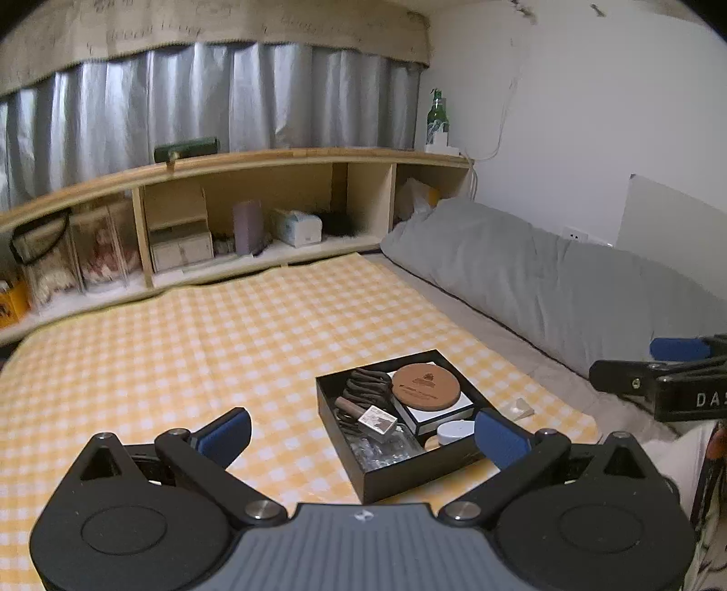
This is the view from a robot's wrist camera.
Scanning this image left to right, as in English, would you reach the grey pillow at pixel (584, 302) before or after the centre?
After.
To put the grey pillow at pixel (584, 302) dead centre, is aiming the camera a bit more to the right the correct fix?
Yes.
